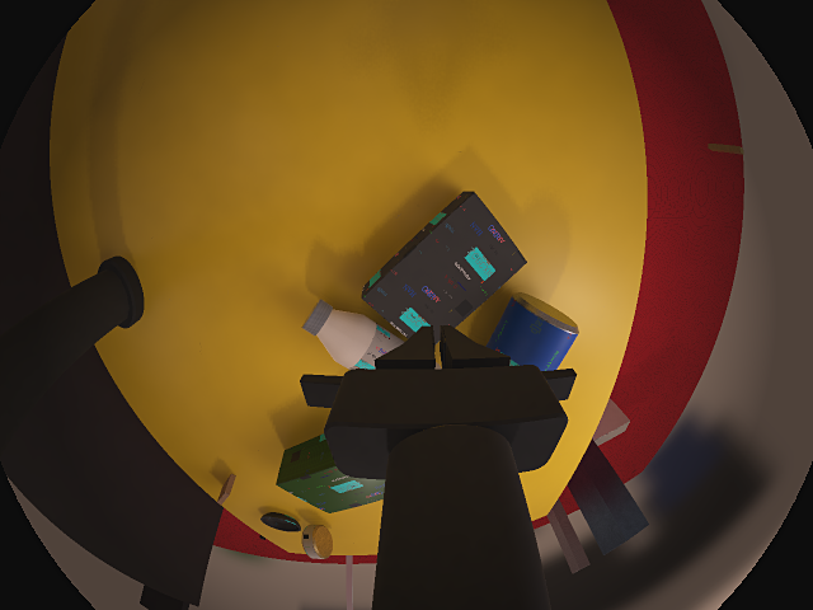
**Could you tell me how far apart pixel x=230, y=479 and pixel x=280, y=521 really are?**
21.5 centimetres.

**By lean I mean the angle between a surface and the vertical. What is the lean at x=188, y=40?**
90°.

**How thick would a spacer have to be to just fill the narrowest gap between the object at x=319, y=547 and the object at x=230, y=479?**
18.1 centimetres.

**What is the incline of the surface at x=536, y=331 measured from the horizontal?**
42°.

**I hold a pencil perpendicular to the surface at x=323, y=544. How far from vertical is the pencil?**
89°.

